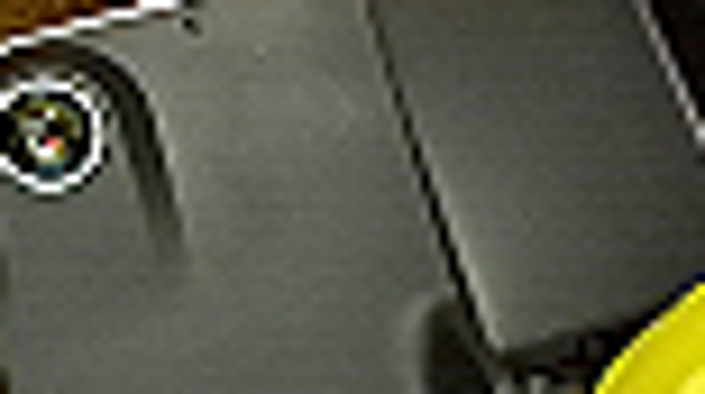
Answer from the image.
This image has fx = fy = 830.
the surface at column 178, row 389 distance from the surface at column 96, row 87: 0.16 m
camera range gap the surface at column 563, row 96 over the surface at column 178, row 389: 0.10 m
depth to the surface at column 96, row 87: 0.42 m
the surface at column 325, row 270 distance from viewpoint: 0.42 m
